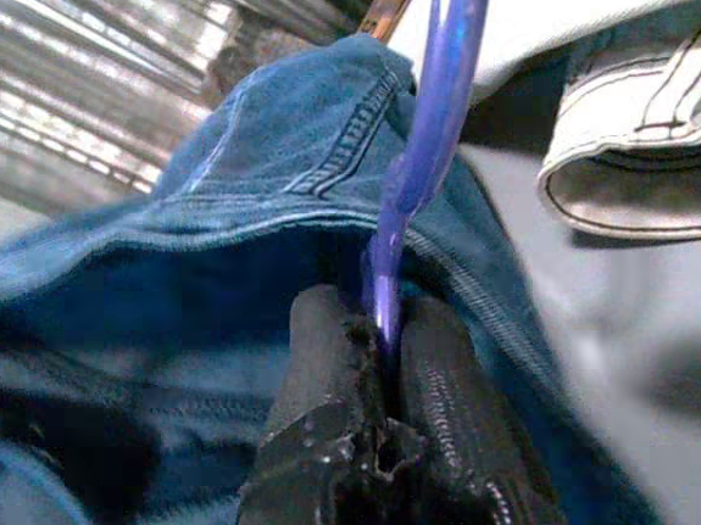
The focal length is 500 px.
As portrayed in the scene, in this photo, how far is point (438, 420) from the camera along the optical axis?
0.063 meters

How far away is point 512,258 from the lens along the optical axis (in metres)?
0.209

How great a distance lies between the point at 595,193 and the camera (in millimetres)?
166

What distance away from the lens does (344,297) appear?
0.274 feet

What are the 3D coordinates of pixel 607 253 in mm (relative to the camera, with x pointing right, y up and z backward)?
(91, 3, -175)

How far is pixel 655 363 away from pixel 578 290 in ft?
0.133

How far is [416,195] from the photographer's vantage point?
0.070 meters

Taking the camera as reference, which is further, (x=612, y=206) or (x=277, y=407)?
(x=612, y=206)

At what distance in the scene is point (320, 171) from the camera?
159 mm

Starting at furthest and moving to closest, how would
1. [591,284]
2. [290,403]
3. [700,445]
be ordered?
[591,284] → [700,445] → [290,403]

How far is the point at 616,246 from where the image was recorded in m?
0.172

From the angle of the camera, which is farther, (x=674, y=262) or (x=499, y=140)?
(x=499, y=140)

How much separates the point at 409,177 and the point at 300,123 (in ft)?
0.455

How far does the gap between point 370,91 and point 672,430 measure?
0.582ft

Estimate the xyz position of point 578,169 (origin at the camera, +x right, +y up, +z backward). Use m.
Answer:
(0.076, 0.031, -0.165)

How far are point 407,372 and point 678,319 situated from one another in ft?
0.377

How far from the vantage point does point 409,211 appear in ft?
0.236

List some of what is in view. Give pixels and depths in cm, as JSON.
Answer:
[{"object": "purple bar", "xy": [417, 174], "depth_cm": 6.8}]
